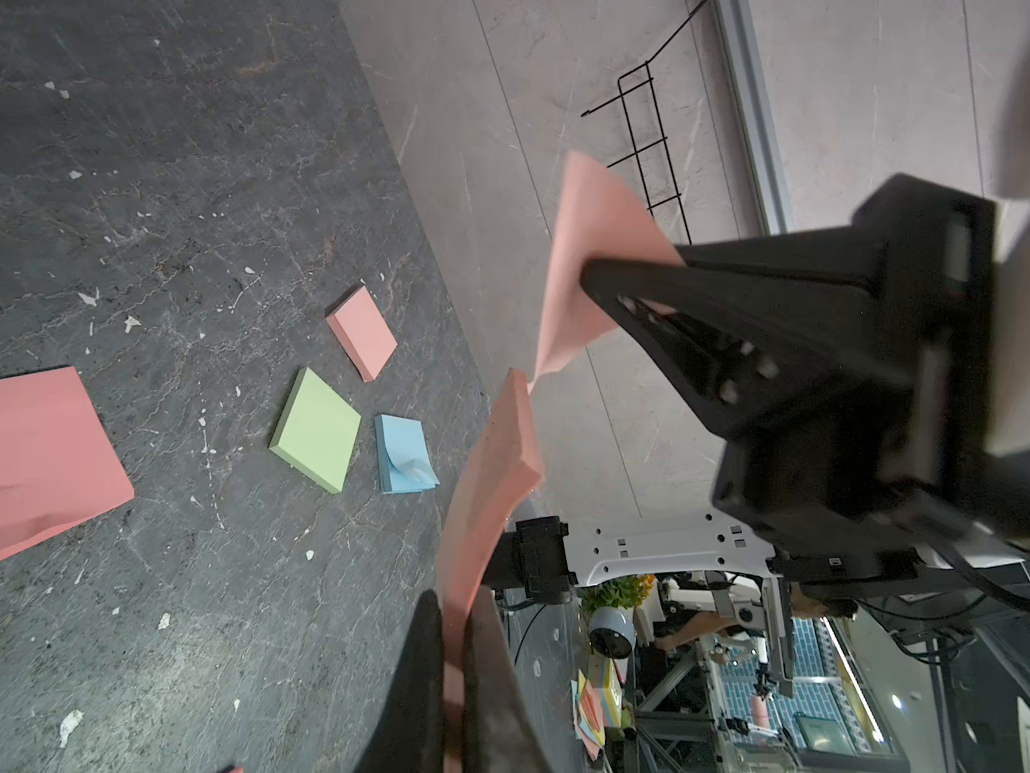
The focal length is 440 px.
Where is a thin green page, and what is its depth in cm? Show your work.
Pixel: (316, 433)
Opposite edges: (303, 472), (335, 392)
Apparent size = sqrt((335 - 303)^2 + (472 - 392)^2) = 86 px
True size: about 7.6 cm
Depth = focal length * true size / apparent size = 440 * 7.6 / 86 = 38.9 cm
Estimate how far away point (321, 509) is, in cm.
37.0
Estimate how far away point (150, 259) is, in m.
0.29
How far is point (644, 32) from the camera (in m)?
0.58
